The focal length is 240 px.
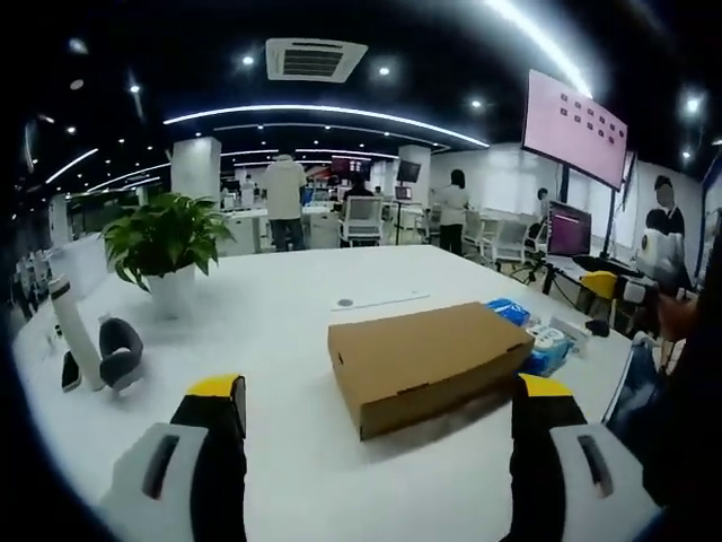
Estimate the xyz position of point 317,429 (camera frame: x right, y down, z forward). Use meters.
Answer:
(-0.075, 0.203, 0.260)

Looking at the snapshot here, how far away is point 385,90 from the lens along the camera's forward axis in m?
3.016

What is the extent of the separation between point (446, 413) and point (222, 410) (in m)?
0.314

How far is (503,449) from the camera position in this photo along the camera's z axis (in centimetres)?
21.8

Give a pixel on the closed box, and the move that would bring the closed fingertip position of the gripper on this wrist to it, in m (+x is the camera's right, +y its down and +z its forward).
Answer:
(429, 361), offset (0.071, 0.057, 0.154)

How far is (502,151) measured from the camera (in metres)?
4.493

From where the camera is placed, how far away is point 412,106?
3.585 meters

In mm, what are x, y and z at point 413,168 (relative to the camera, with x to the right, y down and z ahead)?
(637, -1743, 3600)

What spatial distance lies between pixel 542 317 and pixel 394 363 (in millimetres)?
549

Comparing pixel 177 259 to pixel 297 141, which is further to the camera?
pixel 297 141

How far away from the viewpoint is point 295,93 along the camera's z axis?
9.304 feet

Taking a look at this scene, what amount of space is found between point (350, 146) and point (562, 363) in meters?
6.709

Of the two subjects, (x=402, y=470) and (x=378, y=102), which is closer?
(x=402, y=470)

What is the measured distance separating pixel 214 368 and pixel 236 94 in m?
3.992

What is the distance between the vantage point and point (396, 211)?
411.9 cm

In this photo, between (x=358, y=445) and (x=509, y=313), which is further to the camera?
(x=509, y=313)

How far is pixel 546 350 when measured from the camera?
33.7 centimetres

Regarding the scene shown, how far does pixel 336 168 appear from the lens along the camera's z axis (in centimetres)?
321.1
